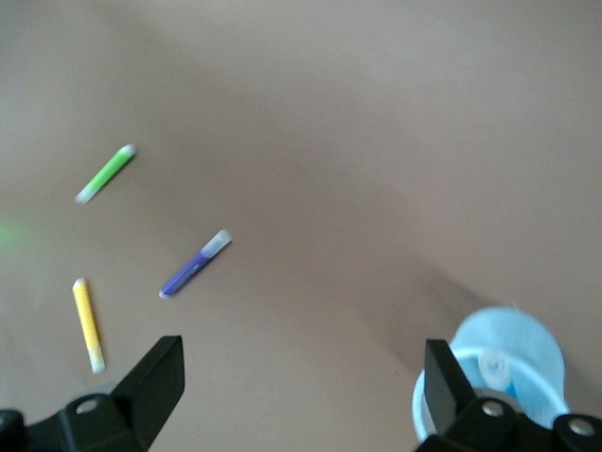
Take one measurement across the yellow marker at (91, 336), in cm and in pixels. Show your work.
Real size ≈ 13.6 cm
Opposite edges: (78, 279), (100, 371)
Apparent size = √((100 − 78)² + (371 − 279)²) = 95 px
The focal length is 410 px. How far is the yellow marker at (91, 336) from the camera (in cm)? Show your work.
Distance from the camera = focal length × real size ÷ apparent size = 410 × 13.6 ÷ 95 = 58.7 cm
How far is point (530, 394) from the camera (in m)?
0.227
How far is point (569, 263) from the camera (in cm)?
29.2
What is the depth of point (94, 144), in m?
0.579
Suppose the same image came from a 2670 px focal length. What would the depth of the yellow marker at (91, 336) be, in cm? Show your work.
Distance from the camera = focal length × real size ÷ apparent size = 2670 × 13.6 ÷ 95 = 382.2 cm
